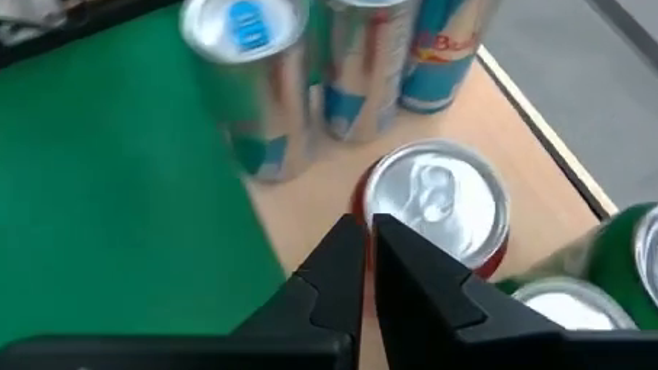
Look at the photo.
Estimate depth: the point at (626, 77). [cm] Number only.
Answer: 135.3
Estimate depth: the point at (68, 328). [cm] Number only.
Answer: 32.2
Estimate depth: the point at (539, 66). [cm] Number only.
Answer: 137.1
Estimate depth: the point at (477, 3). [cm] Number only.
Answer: 23.0
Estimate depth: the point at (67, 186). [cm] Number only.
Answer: 36.0
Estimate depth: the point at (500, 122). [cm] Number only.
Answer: 33.1
